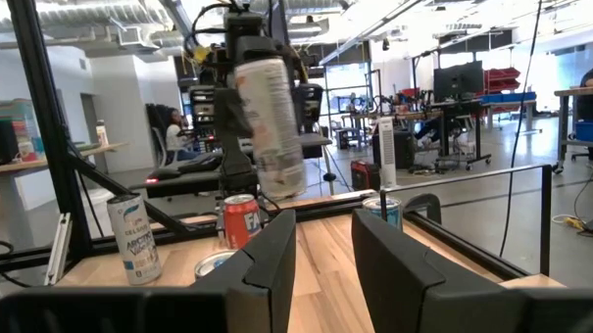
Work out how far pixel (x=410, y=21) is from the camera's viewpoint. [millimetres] Approx. 5281 millimetres.
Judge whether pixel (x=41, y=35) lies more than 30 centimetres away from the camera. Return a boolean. True
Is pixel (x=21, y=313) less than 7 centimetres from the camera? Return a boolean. True
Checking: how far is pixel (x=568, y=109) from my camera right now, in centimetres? Approx. 347.8 centimetres.
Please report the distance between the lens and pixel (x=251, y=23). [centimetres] Approx. 44.7 centimetres.
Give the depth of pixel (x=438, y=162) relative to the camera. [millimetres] Approx. 4515 millimetres.
